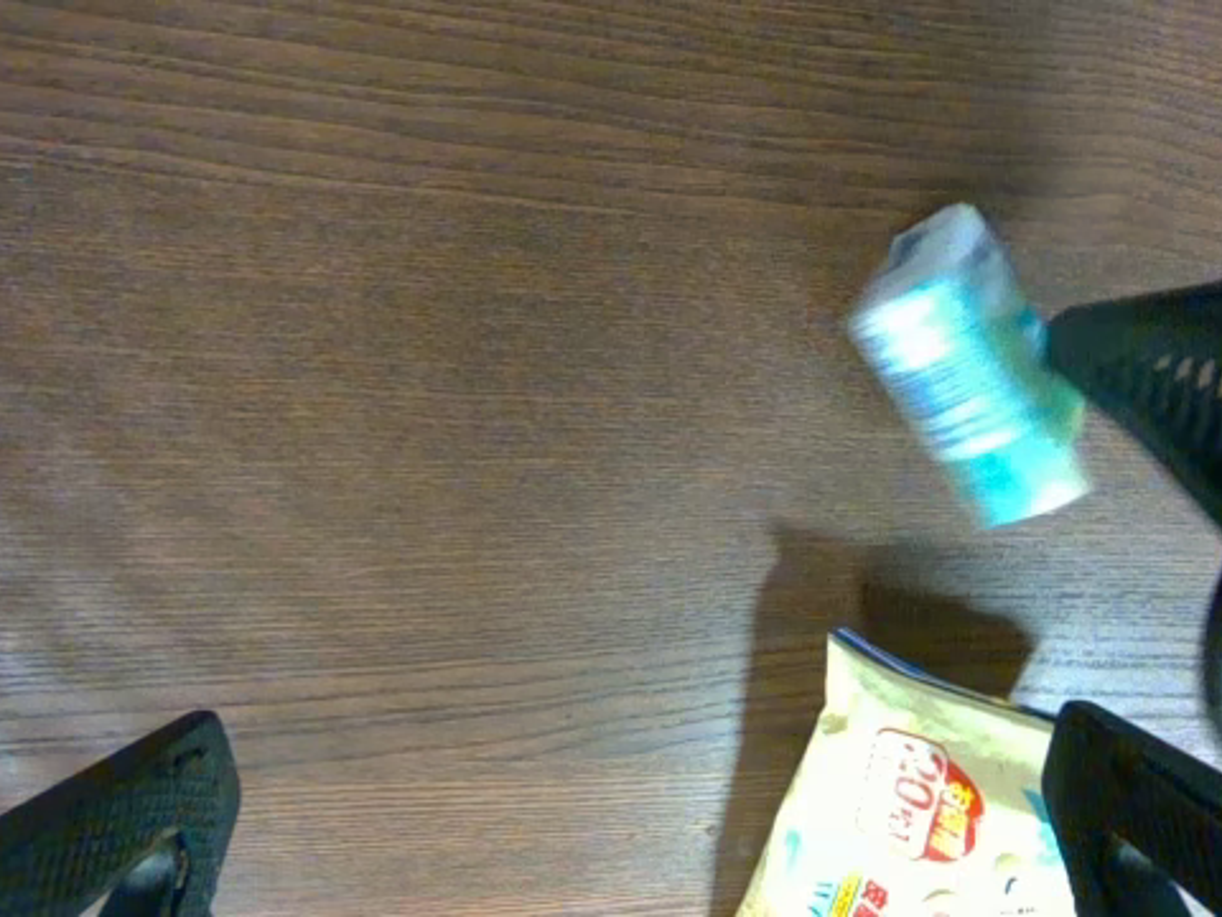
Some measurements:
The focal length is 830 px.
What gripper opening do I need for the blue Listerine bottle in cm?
Just about 4.2 cm.
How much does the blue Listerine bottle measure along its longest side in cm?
About 8.8 cm, I think.
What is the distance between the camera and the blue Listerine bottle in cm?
The depth is 21.3 cm.
